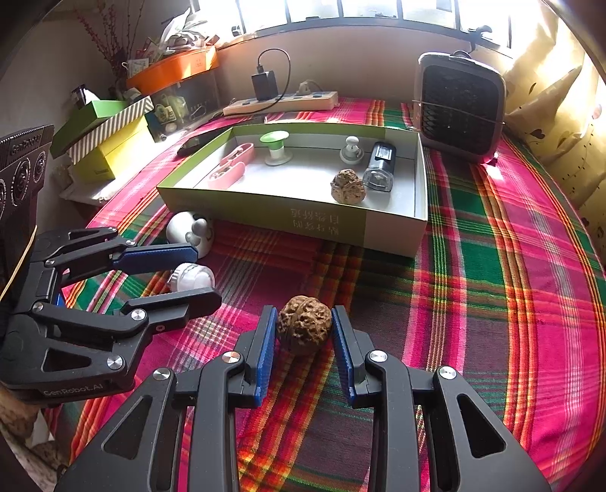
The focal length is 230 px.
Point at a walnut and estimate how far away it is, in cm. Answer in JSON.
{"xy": [304, 324], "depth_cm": 10.4}
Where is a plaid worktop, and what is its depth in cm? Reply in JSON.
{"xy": [492, 284], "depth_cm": 12.2}
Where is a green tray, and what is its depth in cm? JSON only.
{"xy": [265, 212], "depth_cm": 16.8}
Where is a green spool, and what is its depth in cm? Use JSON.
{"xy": [275, 147], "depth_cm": 24.0}
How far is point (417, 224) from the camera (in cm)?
12.4
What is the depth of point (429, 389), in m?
0.062
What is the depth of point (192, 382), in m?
0.068
